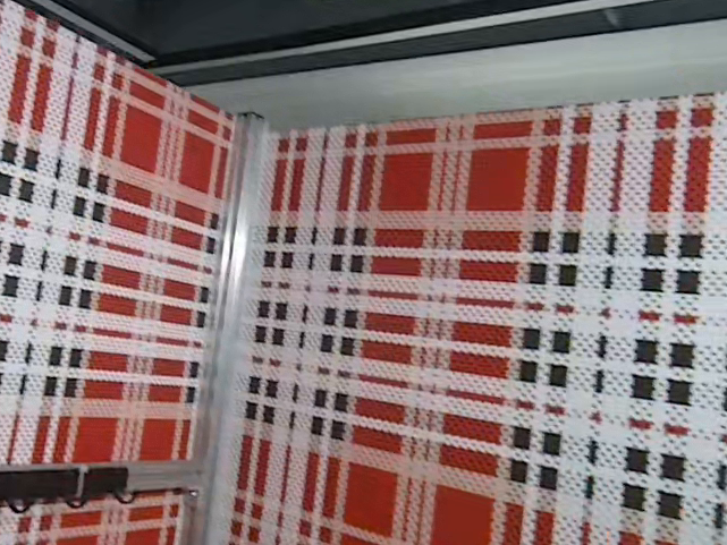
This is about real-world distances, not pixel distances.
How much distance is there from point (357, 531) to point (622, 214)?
455 millimetres

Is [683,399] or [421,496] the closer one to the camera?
[683,399]

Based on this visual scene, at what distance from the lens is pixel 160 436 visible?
101.5 centimetres

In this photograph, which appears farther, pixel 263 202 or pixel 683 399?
pixel 263 202

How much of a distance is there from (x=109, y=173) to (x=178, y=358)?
27.0 centimetres

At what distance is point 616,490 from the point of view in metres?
0.86

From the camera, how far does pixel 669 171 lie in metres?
0.87

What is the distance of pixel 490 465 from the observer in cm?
91.4

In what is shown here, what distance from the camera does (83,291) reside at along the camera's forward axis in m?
0.88

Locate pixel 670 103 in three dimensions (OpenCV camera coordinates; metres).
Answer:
(0.298, -0.163, 0.884)

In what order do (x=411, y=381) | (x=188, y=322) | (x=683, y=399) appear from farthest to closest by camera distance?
1. (x=188, y=322)
2. (x=411, y=381)
3. (x=683, y=399)

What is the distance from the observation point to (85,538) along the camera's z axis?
36.03 inches

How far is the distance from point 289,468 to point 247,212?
13.38 inches

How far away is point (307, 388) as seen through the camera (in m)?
1.03

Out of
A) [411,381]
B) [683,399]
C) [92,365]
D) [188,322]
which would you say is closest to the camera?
[683,399]

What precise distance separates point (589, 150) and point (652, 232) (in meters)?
0.11

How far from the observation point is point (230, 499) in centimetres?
106.8

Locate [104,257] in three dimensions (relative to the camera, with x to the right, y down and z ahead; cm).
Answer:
(-32.0, -1.7, 90.0)

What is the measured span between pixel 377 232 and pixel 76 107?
0.41 m

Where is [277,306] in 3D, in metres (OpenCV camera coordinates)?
(-0.127, 0.044, 1.076)

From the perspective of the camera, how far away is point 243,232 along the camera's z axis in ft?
3.60

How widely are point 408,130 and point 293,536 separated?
51.5 cm

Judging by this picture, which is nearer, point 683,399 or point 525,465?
point 683,399
